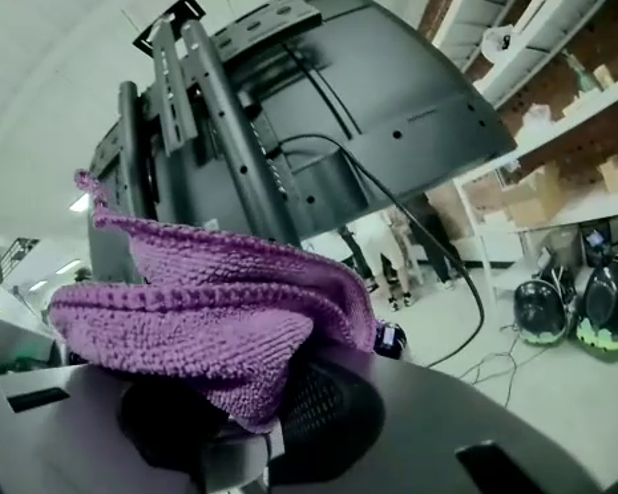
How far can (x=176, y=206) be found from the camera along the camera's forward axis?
1.074 ft

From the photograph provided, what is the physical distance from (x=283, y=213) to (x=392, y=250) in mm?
2243

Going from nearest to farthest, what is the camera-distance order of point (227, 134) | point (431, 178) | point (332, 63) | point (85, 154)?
point (227, 134) → point (431, 178) → point (332, 63) → point (85, 154)

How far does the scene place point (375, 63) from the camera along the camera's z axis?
30.0 centimetres

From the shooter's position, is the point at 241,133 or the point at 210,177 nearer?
the point at 241,133

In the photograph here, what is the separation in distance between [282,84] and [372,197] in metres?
0.288

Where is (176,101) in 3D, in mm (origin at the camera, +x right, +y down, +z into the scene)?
(-243, -286, 277)

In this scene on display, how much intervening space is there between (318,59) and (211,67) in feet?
0.722

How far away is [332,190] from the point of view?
304 millimetres

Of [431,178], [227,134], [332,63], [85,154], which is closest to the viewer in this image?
[227,134]

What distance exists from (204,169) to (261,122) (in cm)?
14.0

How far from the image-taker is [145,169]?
27.2cm

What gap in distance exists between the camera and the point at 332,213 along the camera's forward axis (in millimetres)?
303

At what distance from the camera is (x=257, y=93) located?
33.8 cm

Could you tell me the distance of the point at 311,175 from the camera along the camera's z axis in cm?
31.0

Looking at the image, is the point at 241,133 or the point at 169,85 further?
the point at 169,85

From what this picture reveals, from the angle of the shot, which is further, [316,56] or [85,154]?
[85,154]

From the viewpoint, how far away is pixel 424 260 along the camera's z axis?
3.201m

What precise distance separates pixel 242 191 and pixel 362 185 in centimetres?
16.9

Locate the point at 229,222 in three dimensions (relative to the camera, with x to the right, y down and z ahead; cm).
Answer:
(-12.6, -3.9, 30.1)

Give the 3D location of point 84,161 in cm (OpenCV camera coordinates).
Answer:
(-260.2, -101.8, 132.7)

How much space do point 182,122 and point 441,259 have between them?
2.446 m

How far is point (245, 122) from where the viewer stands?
0.734 ft
